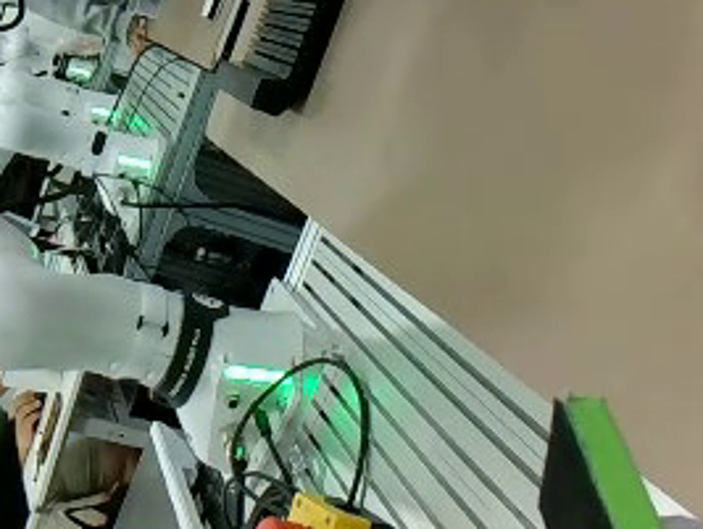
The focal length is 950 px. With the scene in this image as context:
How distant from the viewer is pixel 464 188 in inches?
22.65

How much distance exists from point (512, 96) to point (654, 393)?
9.14 inches

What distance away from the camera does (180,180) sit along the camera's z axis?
2.051 metres

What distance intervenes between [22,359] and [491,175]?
605 mm

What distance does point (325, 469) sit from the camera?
95.2 cm

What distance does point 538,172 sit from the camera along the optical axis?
0.511m

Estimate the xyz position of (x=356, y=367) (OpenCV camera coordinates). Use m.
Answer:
(0.006, 0.104, 0.960)

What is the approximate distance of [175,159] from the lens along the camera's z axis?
2.040m

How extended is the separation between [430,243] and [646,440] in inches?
9.48

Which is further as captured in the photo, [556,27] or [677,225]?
[556,27]

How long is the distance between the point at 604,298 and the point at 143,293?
2.210ft

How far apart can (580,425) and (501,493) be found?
0.602 meters

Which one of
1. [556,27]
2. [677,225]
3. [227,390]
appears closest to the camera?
[677,225]

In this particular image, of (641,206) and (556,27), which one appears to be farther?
(556,27)

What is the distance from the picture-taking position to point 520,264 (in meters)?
0.502

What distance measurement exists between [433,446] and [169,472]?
506 mm

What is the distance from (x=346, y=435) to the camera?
938 mm

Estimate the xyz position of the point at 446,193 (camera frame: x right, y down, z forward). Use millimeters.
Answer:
(60, -44, 595)

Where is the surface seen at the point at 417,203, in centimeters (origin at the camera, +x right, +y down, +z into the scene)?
(4.4, -3.9, 62.3)

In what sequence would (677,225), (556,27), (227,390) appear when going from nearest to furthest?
1. (677,225)
2. (556,27)
3. (227,390)

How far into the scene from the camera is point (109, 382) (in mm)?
2214

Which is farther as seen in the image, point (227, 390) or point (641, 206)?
point (227, 390)

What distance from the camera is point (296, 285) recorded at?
1147mm
